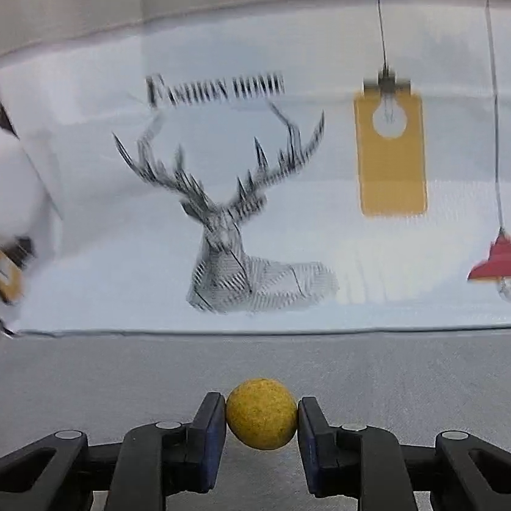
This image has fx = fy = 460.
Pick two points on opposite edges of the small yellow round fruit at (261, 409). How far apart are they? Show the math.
Real size ≈ 2.2 cm
Edge pixels: (261, 378), (261, 449)
Size in pixels = 449 - 378 = 71 px
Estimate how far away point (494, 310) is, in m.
0.320
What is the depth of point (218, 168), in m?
0.408
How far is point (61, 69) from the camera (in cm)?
37.2
